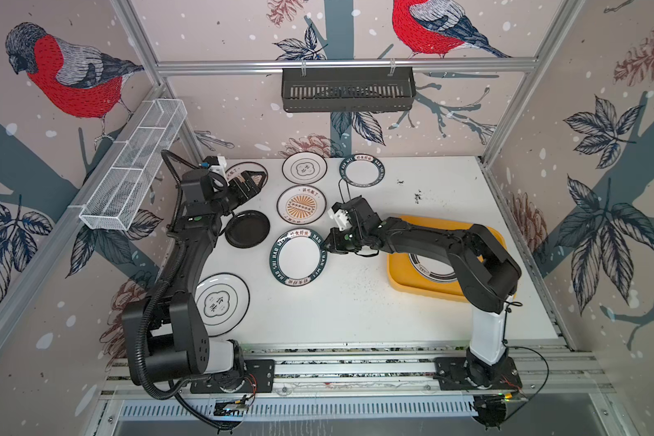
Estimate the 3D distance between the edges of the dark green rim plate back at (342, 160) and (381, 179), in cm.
17.7
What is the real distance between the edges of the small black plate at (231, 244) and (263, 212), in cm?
14.7
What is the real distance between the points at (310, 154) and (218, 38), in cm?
52.6
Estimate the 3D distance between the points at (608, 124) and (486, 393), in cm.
70.0
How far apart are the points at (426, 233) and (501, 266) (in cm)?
13.9
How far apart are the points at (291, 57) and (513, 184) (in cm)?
91.0
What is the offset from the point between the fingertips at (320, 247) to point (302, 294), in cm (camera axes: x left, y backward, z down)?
5.1, 2.5, 13.0
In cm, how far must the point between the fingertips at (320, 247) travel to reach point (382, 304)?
23.9
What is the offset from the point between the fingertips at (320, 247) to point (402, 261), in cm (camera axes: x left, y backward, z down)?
-24.7, 0.1, 4.2
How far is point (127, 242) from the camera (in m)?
0.84
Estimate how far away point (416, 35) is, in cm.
90.4
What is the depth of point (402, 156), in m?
1.24
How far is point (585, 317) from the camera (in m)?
0.79
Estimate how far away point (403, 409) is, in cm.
70.4
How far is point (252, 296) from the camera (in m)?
0.88
